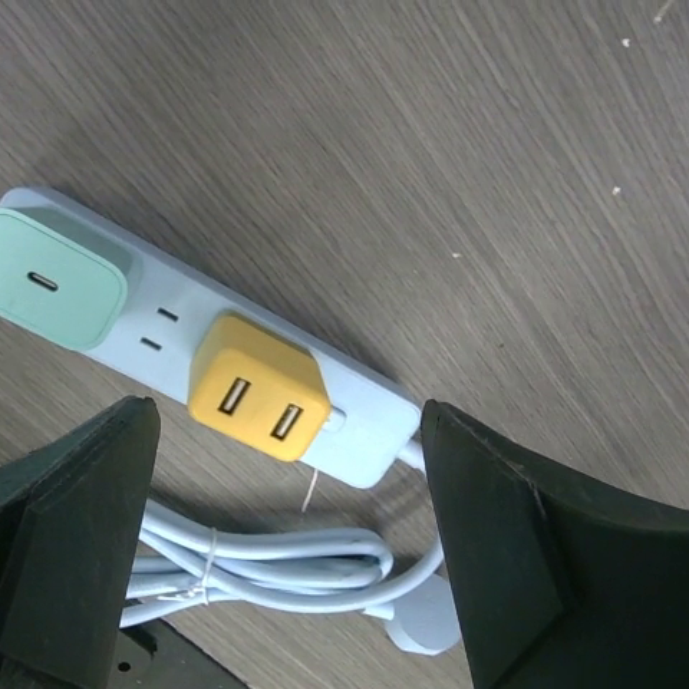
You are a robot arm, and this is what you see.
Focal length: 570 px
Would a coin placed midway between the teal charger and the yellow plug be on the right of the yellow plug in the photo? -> no
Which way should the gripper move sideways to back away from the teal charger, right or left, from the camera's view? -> right
